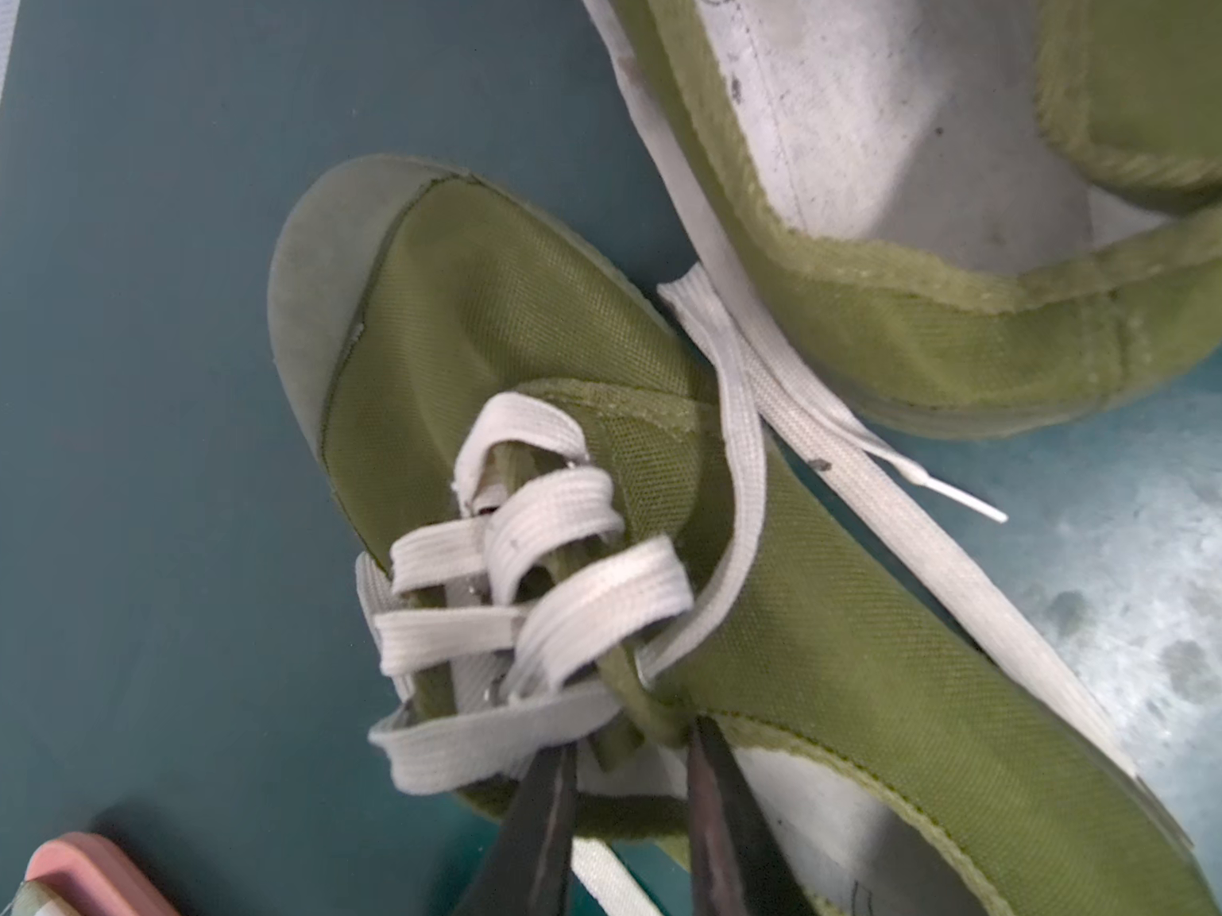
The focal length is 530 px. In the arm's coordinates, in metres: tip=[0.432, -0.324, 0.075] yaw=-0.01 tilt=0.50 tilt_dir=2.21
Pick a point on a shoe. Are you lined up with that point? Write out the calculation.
Shoe: at (1037, 306)
Spot straight below the gripper: (633, 752)
Offset right in the image ≈ 0.060 m
Offset up in the image ≈ 0.072 m
Image right, in the arm's axes = (cos(yaw), sin(yaw)) = (cos(-0.01), sin(-0.01)) = (1.000, -0.010)
Image up, in the arm's axes = (-sin(yaw), cos(yaw)) = (0.010, 1.000)
Move = offset right · image right + offset up · image up = 0.060 · (1.000, -0.010) + 0.072 · (0.010, 1.000) = (0.061, 0.071) m
Target = tip + move = (0.432, -0.324) + (0.061, 0.071) = (0.493, -0.253) m
Length of the move = √(0.061² + 0.071²) = 0.094 m
Lined up (within 0.02 m)? 0.094 ≥ 0.02, so no
